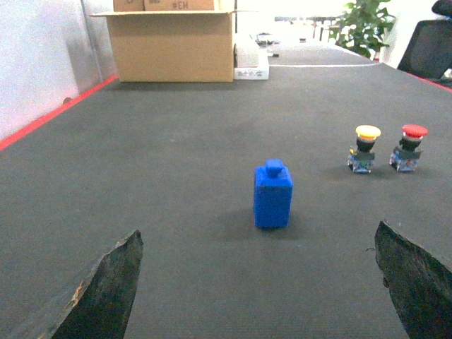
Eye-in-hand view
What does the blue bin measure lengthwise? In inches, please. Tell me briefly.
It's 3.7 in long.
Depth reading at the blue bin? In inches, please. Tell me briefly.
About 14.1 in from the camera.
How much jaw opening does the blue bin require? In inches, please. Tell me briefly.
I'd say 1.8 in.
